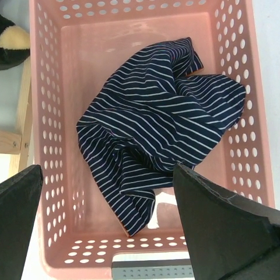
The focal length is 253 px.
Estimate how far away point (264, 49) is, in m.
0.31
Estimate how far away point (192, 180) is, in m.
0.12
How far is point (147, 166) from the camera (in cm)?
27.5
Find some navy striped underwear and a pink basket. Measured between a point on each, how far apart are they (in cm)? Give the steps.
Navy striped underwear: at (154, 128), depth ≈ 22.0 cm
Pink basket: at (55, 110), depth ≈ 28.5 cm
Gap in the image plane ≈ 10.3 cm
Depth gap = 28.5 − 22.0 = 6.5 cm
Distance = √(gap in the image plane² + depth gap²) = √(10.3² + 6.5²) = 12.2 cm
